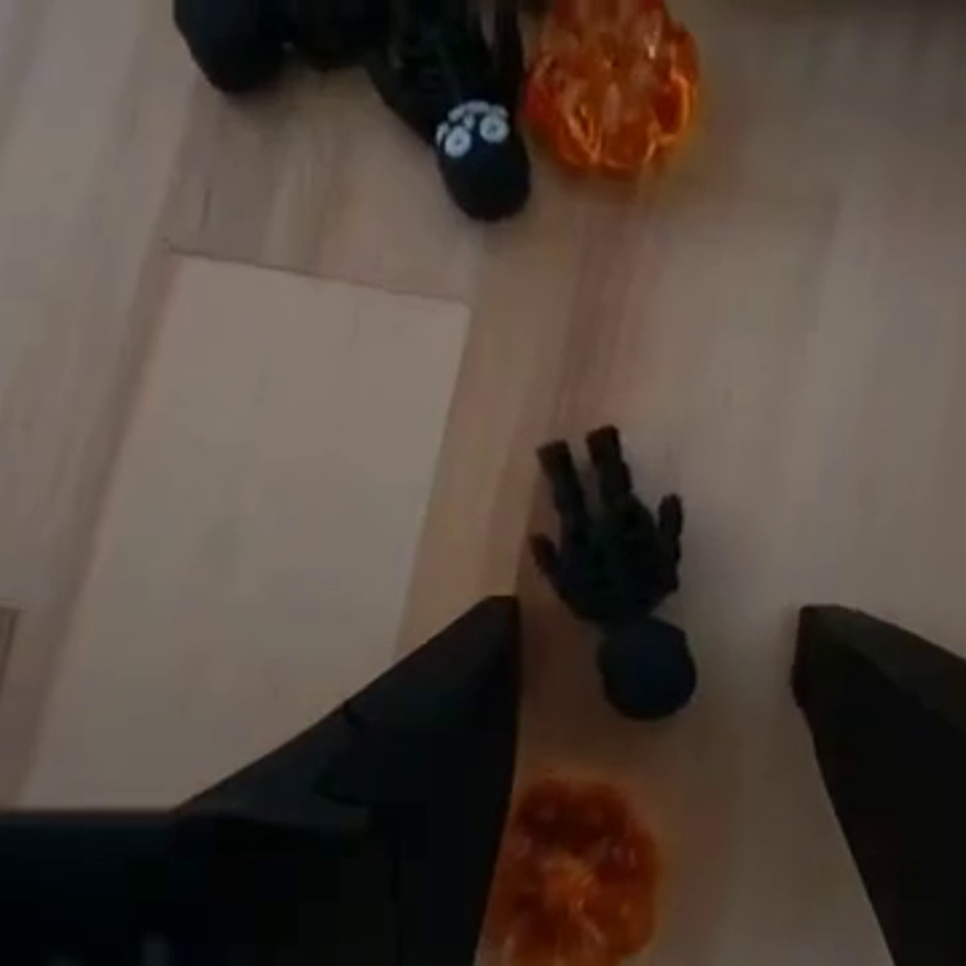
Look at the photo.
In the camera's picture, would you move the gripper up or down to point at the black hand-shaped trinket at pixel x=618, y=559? Up.
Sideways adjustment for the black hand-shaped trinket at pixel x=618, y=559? Left: 0.3 in.
